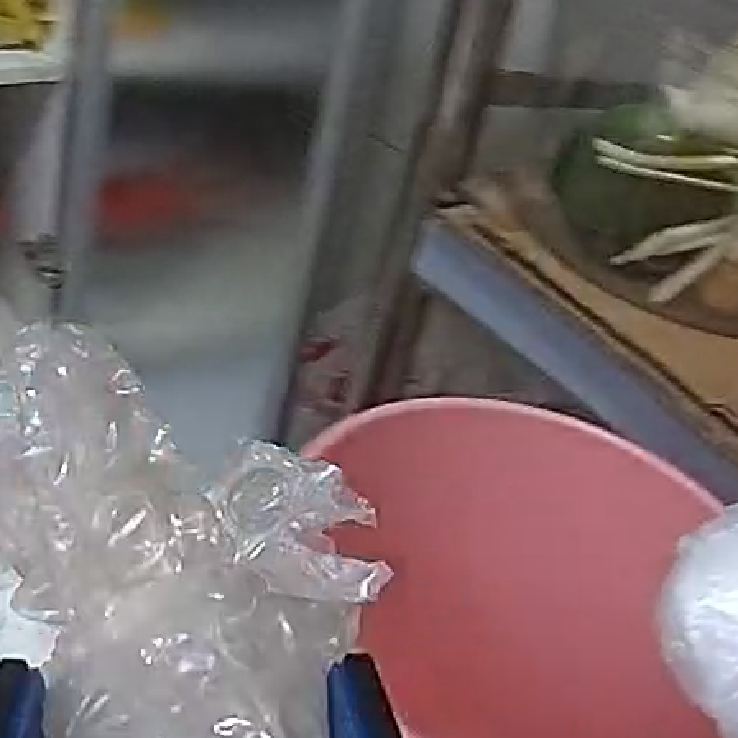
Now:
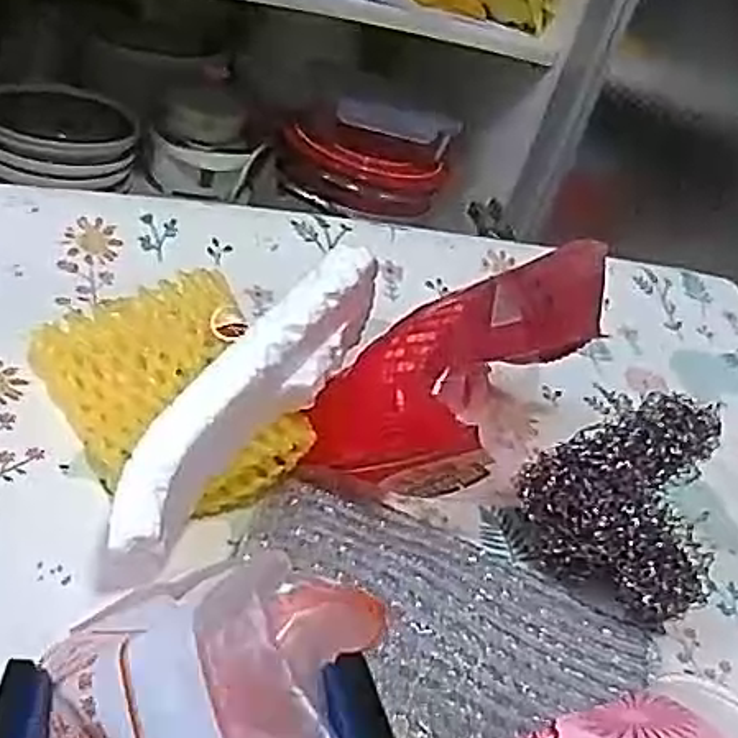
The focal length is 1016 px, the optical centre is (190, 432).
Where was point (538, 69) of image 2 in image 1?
[45, 86]
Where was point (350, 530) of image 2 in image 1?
out of view
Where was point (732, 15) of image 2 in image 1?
out of view
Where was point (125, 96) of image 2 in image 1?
out of view
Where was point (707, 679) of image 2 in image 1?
out of view
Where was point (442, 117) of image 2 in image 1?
out of view
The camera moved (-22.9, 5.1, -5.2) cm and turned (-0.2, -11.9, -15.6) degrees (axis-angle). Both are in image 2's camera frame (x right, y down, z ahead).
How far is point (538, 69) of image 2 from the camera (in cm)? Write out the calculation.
In image 1: (45, 86)
Lens distortion: too large to triangulate
Depth by eye ≈ 103.1 cm
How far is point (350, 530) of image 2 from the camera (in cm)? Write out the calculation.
In image 1: out of view, so can't triangulate
Depth by eye ≈ 27.4 cm
